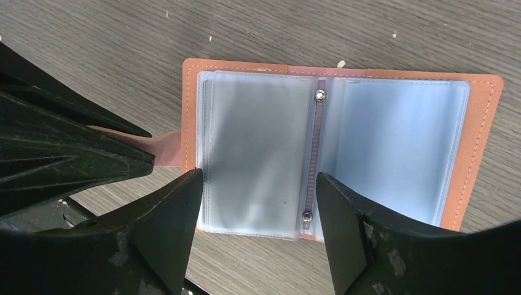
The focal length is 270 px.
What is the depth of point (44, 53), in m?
0.21
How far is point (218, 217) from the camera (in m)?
0.16
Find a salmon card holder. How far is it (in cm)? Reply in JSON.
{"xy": [384, 128], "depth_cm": 13.8}
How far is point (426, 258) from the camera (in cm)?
5.1
